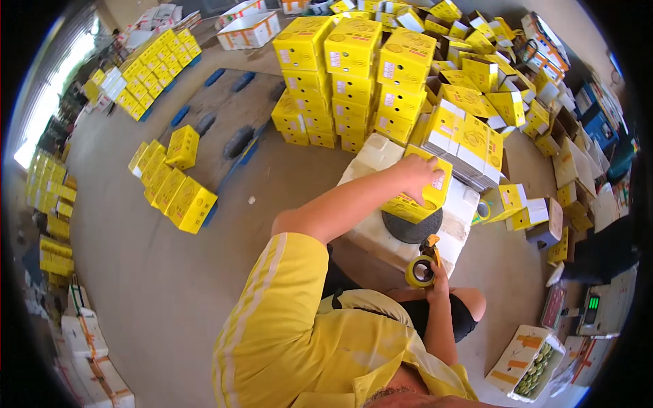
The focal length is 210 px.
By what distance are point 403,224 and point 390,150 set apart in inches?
13.07

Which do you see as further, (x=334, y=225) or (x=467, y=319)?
(x=467, y=319)

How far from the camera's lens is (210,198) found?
3.017ft

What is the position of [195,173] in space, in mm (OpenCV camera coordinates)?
(-791, -174, 1065)

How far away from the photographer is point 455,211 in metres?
0.72

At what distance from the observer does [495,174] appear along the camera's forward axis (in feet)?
2.14

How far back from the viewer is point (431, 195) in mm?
513

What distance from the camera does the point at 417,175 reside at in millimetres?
449

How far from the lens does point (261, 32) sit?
4.684ft

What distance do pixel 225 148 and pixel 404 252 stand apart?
1.06 metres

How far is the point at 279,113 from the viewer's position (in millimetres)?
965

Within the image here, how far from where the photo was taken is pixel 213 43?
1.69 m

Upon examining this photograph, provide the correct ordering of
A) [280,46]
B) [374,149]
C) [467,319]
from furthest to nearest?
[374,149] → [280,46] → [467,319]

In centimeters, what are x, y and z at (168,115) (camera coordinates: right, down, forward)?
(-132.0, -71.9, 125.2)

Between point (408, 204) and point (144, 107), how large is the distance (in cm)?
235.4

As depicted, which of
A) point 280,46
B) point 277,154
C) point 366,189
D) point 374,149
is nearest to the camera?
point 366,189

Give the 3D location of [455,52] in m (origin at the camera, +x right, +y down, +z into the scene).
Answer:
(0.897, -1.042, 0.959)

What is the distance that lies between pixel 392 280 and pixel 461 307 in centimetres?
43.4

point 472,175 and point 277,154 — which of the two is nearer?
point 472,175

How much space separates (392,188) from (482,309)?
1.664 feet

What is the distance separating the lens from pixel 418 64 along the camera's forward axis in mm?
464

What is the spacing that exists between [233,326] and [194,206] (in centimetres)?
85.0

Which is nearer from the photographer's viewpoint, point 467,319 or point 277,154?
point 467,319
